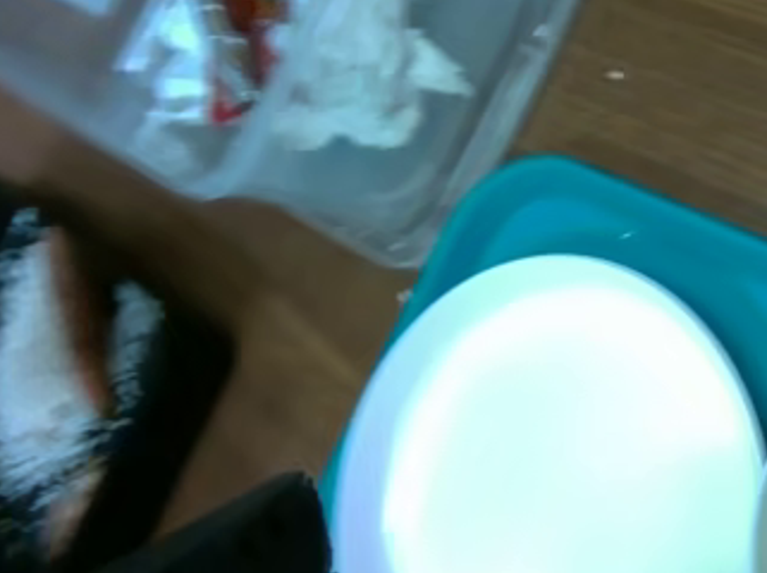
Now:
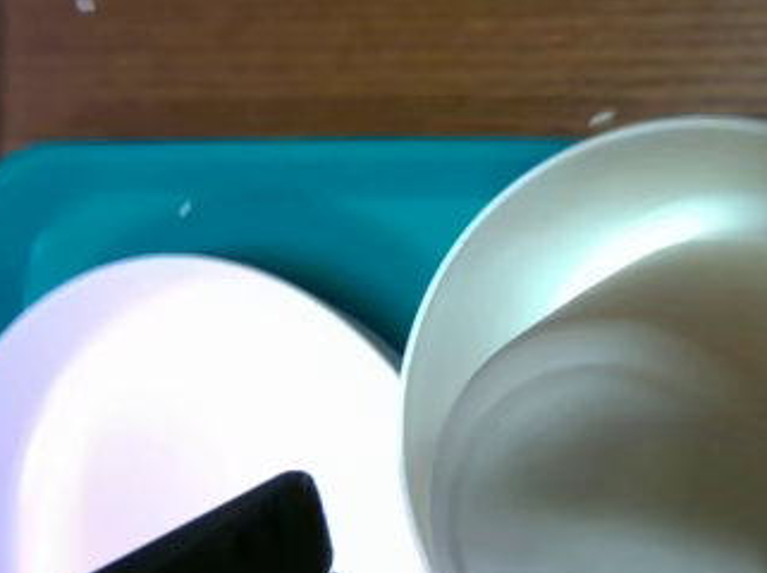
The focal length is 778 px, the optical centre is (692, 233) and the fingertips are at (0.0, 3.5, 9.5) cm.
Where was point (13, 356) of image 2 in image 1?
[482, 287]
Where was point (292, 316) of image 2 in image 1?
[686, 344]
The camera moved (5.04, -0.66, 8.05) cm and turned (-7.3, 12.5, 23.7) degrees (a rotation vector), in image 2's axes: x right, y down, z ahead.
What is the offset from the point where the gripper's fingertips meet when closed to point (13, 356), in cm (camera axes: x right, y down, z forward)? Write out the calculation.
Match in image 1: (482, 287)
Lens distortion: small
Corrected for the turn = (482, 287) rotated by (7.3, -12.5, -23.7) degrees = (316, 313)
Disparity in x = 316 − 13 = 303 px
Pixels from centre = 316 − 692 = -376 px
Depth = (focal length × move right − pixels from centre × move ahead) / disparity = (778 × 5.04 − (-376) × 8.05) / 303 = (3921.12 − (-3026.8)) / 303 = 6947.92 / 303 = 22.9 cm
Right of the camera ≈ -20.3 cm
Down from the camera ≈ 3.7 cm
Offset = (right, down, depth) − fingertips = (-20.3, 3.7, 22.9) − (0.0, 3.5, 9.5) = (-20.3, 0.2, 13.4) cm
Between the fingers? no
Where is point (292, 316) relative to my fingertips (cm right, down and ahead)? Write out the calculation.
Match in image 1: (686, 344)
Lens distortion: small
Corrected for the turn = (686, 344) rotated by (7.3, -12.5, -23.7) degrees = (545, 276)
Disparity in x = 545 − 292 = 253 px
Pixels from centre = 545 − 692 = -147 px
Depth = (focal length × move right − pixels from centre × move ahead) / disparity = (778 × 5.04 − (-147) × 8.05) / 253 = (3921.12 − (-1183.35)) / 253 = 5104.47 / 253 = 20.2 cm
Right of the camera = (x − centre x) × depth / focal length = (292 − 692) × 20.2 / 778 = -10.4 cm
Down from the camera = (y − centre y) × depth / focal length = (316 − 233) × 20.2 / 778 = 2.2 cm
Offset = (right, down, depth) − fingertips = (-10.4, 2.2, 20.2) − (0.0, 3.5, 9.5) = (-10.4, -1.3, 10.7) cm
Between the fingers? no
